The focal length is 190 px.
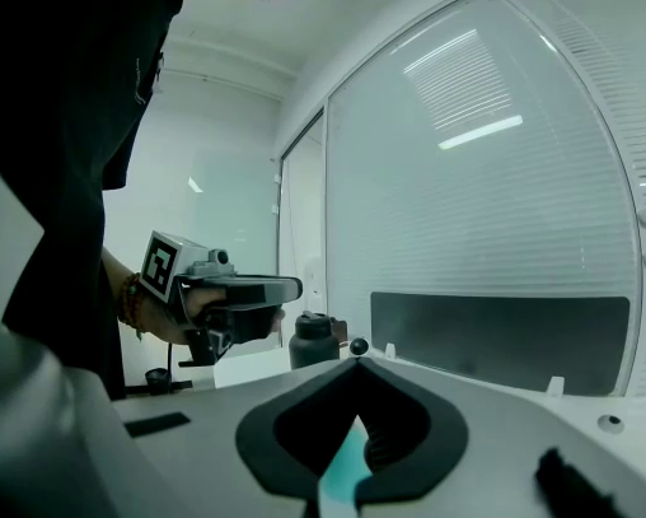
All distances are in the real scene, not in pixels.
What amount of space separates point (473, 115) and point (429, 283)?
0.595 meters

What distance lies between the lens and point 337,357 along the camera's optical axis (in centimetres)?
47.1

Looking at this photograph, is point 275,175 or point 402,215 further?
point 275,175

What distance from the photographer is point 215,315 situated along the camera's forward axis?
0.184 meters

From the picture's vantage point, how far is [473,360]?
15.73 inches

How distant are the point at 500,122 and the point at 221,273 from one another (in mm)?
782

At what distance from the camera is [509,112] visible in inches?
12.93

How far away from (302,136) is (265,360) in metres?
1.862

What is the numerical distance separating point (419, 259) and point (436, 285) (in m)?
0.113

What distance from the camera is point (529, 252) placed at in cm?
31.6

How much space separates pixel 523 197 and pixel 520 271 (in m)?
0.199

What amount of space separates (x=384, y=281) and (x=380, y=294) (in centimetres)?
5.6

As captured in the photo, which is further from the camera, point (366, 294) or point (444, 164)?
point (366, 294)

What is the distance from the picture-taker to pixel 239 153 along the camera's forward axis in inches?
75.43

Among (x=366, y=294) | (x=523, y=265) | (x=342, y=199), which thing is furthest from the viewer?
(x=342, y=199)

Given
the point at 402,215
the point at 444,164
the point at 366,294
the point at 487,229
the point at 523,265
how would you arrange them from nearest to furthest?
the point at 523,265
the point at 487,229
the point at 444,164
the point at 402,215
the point at 366,294

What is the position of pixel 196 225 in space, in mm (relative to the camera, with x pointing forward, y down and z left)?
(1706, -312, 1202)

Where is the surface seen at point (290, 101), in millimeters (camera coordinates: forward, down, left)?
(1906, -1812, 436)

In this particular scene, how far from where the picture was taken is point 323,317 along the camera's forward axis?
0.490 m

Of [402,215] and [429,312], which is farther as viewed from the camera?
[402,215]

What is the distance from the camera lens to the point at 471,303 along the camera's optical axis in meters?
0.425

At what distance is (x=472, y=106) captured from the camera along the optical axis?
0.427 meters

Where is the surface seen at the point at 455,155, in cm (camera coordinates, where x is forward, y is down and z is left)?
(49.3, -34.6, -41.9)
